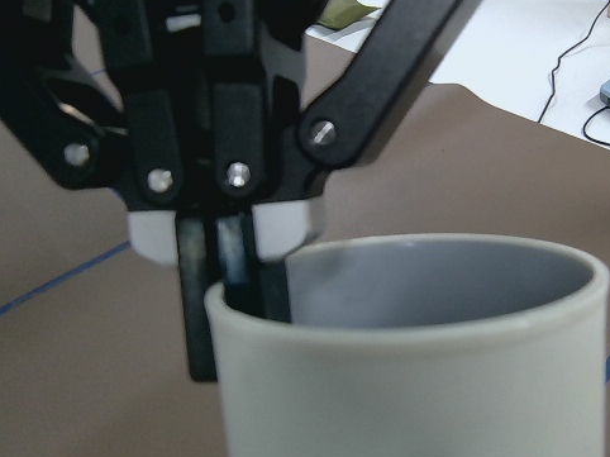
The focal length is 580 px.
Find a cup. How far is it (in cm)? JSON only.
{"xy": [429, 391], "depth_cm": 10.9}
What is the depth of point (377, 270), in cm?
17.5
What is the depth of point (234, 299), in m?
0.142
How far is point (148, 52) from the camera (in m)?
0.130
